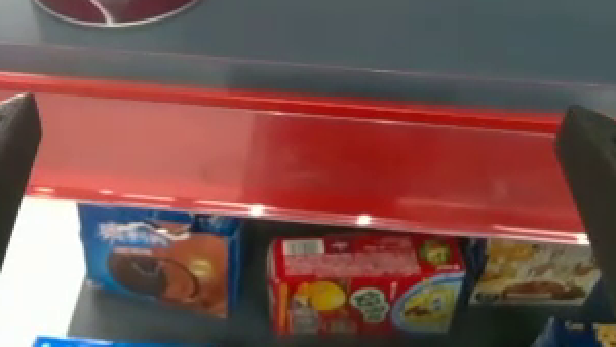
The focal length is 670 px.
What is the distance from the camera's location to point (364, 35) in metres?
0.219

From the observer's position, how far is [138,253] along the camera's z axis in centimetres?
58.2

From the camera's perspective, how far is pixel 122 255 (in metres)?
0.588

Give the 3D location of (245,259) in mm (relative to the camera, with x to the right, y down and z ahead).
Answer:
(-59, 80, 624)

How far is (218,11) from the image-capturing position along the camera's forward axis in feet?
0.732

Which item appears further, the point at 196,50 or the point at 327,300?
the point at 327,300

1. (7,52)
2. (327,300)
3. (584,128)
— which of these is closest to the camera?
(584,128)

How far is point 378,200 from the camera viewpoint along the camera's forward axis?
0.722 feet

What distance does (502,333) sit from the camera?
0.617 m

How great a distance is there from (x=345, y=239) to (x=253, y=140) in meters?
0.358

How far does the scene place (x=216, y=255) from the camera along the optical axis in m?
0.567

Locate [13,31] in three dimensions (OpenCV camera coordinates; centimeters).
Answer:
(-9.8, -4.7, 21.3)

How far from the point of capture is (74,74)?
210mm

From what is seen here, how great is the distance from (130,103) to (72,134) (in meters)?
0.023

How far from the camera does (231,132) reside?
0.209 meters

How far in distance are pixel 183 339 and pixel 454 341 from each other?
0.787 ft

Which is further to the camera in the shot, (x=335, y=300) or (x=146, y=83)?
(x=335, y=300)

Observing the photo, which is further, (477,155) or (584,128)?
(477,155)

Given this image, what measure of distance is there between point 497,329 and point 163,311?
0.991 feet

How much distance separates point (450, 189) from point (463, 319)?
17.08 inches

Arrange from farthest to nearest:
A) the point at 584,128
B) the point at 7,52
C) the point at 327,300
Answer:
the point at 327,300 → the point at 7,52 → the point at 584,128

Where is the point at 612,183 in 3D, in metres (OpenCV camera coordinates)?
(0.049, 0.002, 0.113)

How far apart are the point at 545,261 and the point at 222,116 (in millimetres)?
469
